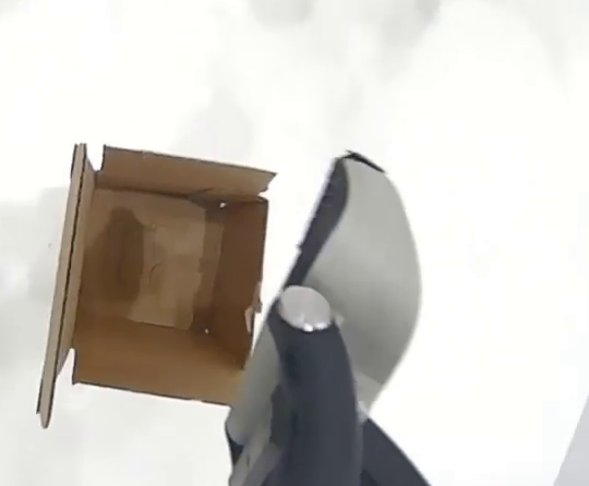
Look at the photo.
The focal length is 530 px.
Camera-to-spot at (581, 279) range?
A) 22.0 cm B) 11.6 cm C) 41.8 cm
C
Range to the spot at (232, 76)?
A) 80.4 cm B) 32.0 cm C) 50.7 cm
B
What's the depth of the spot at (99, 215) in this frame?
A) 28.8 cm B) 60.5 cm C) 13.7 cm
A
